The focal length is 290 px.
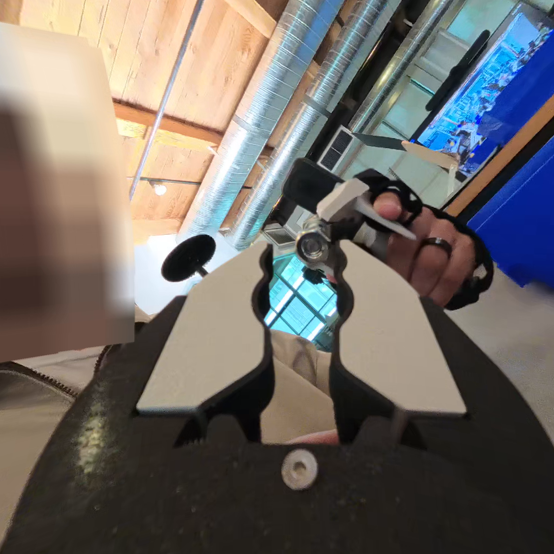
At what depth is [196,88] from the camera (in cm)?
289.4

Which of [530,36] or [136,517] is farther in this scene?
[530,36]

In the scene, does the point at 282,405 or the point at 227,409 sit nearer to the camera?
the point at 227,409

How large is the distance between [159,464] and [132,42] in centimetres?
309.4

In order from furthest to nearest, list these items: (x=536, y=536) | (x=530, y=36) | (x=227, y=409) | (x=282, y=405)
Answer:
(x=530, y=36), (x=282, y=405), (x=227, y=409), (x=536, y=536)

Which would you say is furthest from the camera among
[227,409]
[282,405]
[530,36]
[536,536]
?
[530,36]

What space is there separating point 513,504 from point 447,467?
1.2 centimetres

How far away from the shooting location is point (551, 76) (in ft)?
2.088

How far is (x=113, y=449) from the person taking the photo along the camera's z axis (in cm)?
6.0

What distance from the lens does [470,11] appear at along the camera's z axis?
3772 millimetres

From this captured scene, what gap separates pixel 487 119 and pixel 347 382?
986 millimetres

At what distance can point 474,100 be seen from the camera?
3053 millimetres

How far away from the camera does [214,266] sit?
148.47 inches

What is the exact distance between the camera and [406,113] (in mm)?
4507

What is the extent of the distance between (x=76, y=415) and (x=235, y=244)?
13.890ft

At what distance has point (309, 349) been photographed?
48.0 cm

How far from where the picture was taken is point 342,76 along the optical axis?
122.15 inches

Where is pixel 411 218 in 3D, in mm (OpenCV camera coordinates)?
(105, -46, 217)

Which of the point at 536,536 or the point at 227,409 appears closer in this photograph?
the point at 536,536

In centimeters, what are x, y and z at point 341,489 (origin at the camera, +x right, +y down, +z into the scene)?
(1.1, 3.4, 4.8)

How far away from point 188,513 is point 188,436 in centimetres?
1.8

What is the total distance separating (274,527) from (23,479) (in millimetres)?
274

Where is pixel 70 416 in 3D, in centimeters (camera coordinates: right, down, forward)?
(-4.2, 2.8, 6.6)
